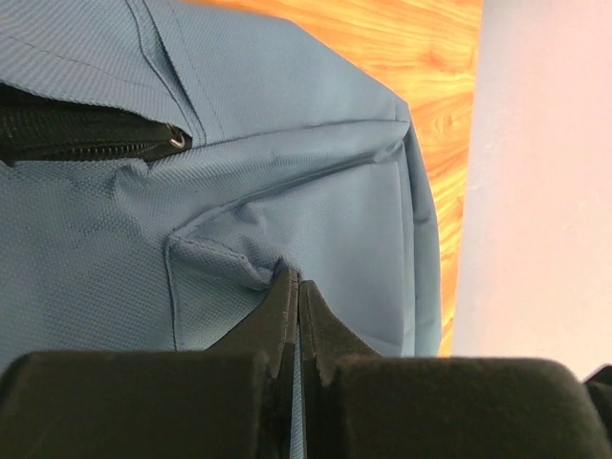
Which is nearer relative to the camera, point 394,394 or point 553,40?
point 394,394

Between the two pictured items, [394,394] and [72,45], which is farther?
[72,45]

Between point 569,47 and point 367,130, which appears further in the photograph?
point 569,47

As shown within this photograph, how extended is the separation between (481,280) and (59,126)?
25.62 inches

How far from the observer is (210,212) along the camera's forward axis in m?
0.166

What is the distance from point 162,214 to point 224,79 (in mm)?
63

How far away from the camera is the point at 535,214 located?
1.915 ft

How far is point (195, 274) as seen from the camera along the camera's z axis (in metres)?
0.159

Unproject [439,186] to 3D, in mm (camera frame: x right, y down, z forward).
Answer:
(154, -49, 477)

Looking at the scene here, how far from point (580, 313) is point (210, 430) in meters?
0.691

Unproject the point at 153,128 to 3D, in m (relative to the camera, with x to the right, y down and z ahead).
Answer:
(-0.051, -0.034, 0.137)

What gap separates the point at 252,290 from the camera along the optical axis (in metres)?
0.173

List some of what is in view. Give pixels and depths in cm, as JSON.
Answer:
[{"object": "soft slate-blue fabric backpack", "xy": [33, 249], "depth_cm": 12.1}, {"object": "pale wall", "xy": [578, 143], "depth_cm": 53.1}]

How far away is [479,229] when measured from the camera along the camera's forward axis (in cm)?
63.3

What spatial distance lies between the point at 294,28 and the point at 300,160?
6.6cm

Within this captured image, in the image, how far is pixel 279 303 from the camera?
113mm

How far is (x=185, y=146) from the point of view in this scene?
15.1 centimetres

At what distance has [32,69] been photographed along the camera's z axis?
0.359 feet
